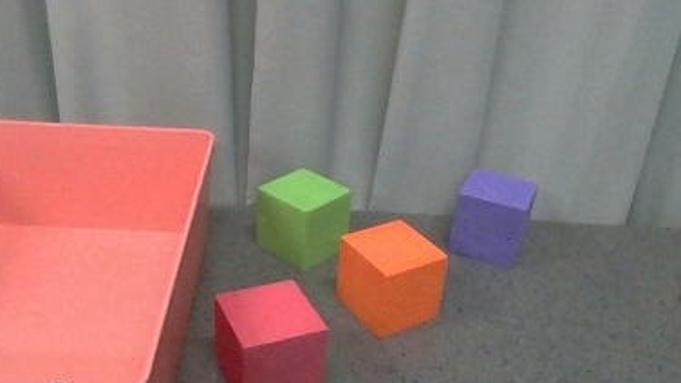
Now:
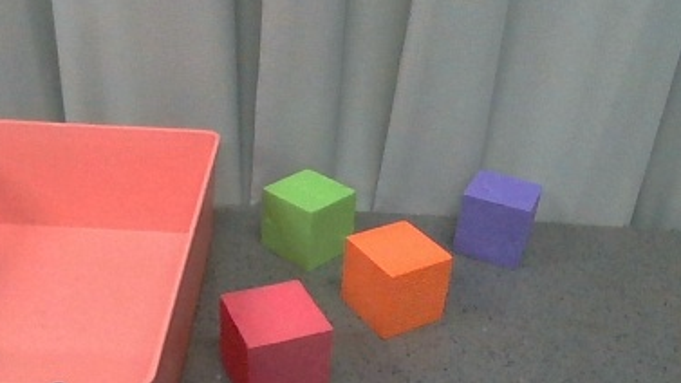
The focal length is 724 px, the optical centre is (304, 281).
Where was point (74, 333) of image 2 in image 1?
[69, 334]
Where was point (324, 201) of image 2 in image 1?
[319, 200]
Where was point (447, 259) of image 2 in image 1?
[442, 258]
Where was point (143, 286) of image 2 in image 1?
[138, 286]
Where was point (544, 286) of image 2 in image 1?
[540, 285]
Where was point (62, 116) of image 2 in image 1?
[56, 116]
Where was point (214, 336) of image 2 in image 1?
[209, 337]
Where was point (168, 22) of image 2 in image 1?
[163, 22]
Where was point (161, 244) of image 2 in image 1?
[156, 244]
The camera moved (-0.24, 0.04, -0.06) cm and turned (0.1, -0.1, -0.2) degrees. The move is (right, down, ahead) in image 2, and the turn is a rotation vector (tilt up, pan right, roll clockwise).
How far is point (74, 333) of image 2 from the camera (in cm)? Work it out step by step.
Same point in image 1: (69, 334)
Lens distortion: small
With the camera's turn undone = (69, 334) rotated by (-0.1, 0.1, 0.2) degrees = (70, 334)
Shift in x = 70 - 74 = -4 px, too small to triangulate
Depth ≈ 54.5 cm
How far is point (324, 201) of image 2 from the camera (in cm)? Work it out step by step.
Same point in image 1: (319, 200)
Lens distortion: small
With the camera's turn undone = (319, 200) rotated by (-0.1, 0.1, 0.2) degrees = (321, 201)
Shift in x = 321 - 324 = -3 px, too small to triangulate
Depth ≈ 62.0 cm
